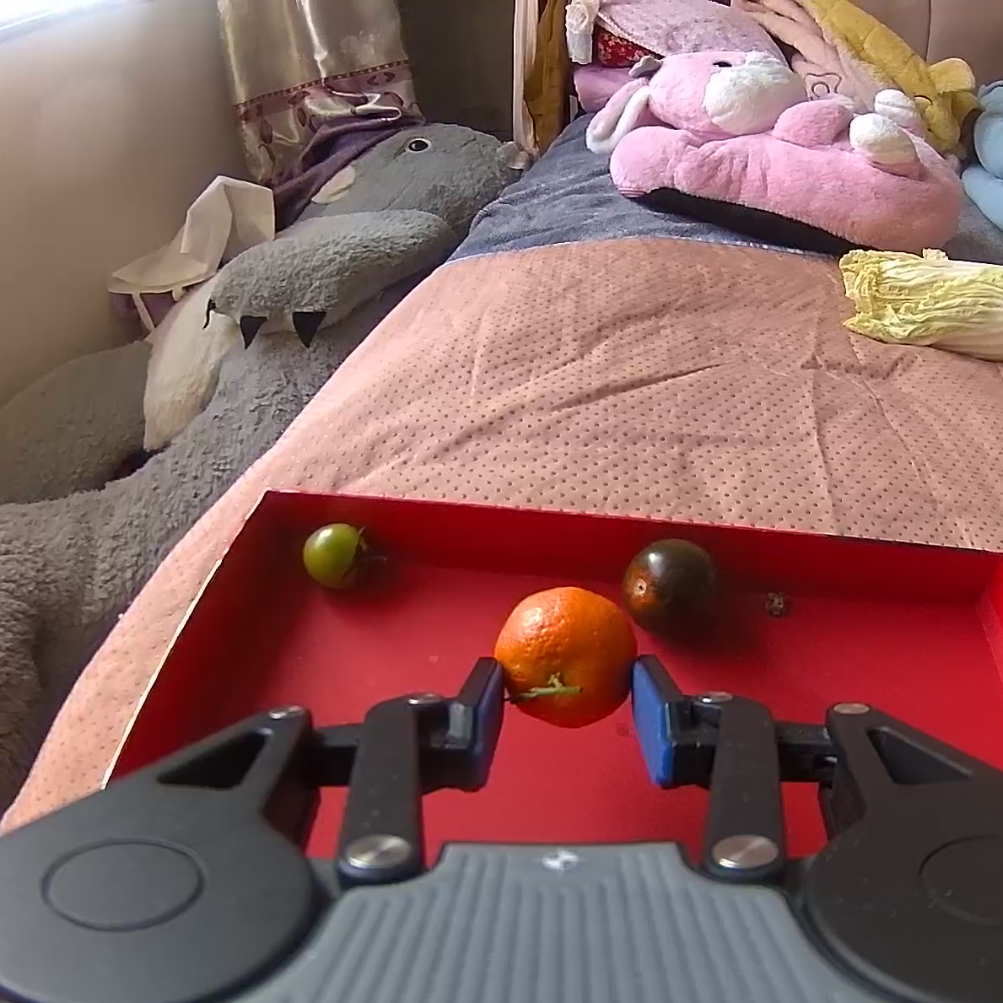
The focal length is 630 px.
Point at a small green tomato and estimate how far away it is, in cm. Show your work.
Pixel: (331, 553)
Opposite edges: (322, 585), (342, 523)
Size in the image = √((342 − 322)² + (585 − 523)²) = 65 px
Actual size ≈ 2.6 cm
Depth = focal length × actual size ÷ size in the image = 630 × 2.6 ÷ 65 = 25.2 cm
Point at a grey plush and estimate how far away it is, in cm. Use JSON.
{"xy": [58, 439], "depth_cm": 65.3}
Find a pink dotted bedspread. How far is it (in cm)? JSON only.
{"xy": [663, 379], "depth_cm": 36.3}
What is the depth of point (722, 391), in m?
0.357
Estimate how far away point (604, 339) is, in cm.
39.1
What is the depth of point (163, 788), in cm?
6.4
